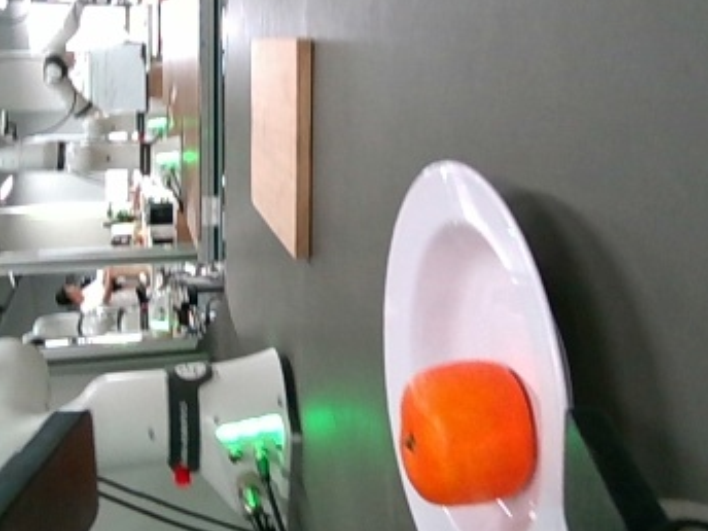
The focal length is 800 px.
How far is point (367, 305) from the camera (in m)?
0.661
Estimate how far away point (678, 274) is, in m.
0.283
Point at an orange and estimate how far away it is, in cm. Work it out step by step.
Location: (468, 433)
Opposite edges: (456, 361), (478, 503)
Apparent span = √((478 − 456)² + (503 − 361)²) = 144 px
Actual span ≈ 6.6 cm
Distance from the camera = focal length × actual span / apparent span = 800 × 6.6 / 144 = 36.7 cm
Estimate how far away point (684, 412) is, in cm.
28.0
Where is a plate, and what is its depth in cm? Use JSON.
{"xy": [468, 256], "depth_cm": 42.7}
